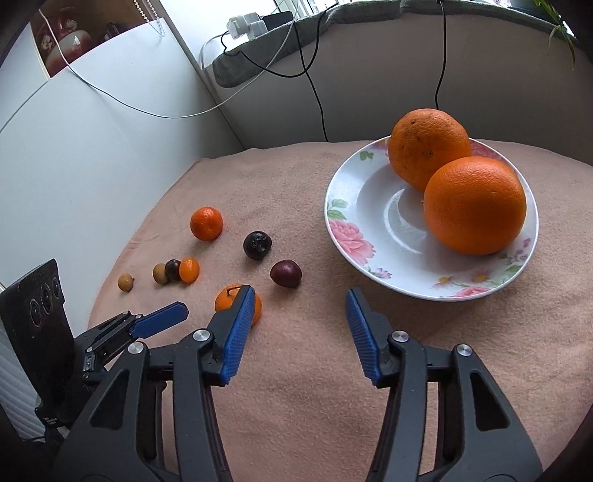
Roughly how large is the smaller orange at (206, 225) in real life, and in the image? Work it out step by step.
True span ~ 4.1 cm
Endpoints: (206, 206), (206, 241)
Apparent span = 241 - 206 = 35 px
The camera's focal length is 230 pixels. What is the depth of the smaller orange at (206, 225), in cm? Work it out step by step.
Depth = focal length * true span / apparent span = 230 * 4.1 / 35 = 26.9 cm
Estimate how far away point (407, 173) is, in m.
0.17
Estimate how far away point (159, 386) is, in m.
0.06
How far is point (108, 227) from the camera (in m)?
0.31
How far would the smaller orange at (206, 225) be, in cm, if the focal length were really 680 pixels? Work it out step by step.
Depth = focal length * true span / apparent span = 680 * 4.1 / 35 = 79.7 cm
